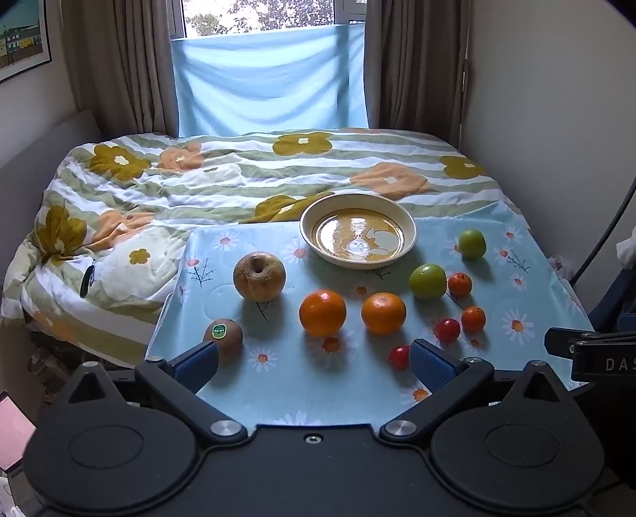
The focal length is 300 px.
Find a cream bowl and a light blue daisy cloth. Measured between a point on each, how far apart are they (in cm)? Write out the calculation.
Cream bowl: pixel (334, 203), depth ≈ 55.7 cm
Light blue daisy cloth: pixel (288, 378), depth ≈ 34.5 cm
Difference across the image ≈ 27.1 cm
Depth difference = 55.7 - 34.5 = 21.2 cm
Total distance = sqrt(difference across the image^2 + depth difference^2) = sqrt(27.1^2 + 21.2^2) = 34.4 cm
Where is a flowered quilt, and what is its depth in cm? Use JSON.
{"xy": [122, 203], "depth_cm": 97.6}
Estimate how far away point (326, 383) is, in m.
0.339
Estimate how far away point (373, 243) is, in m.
0.500
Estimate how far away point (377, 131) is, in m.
1.342
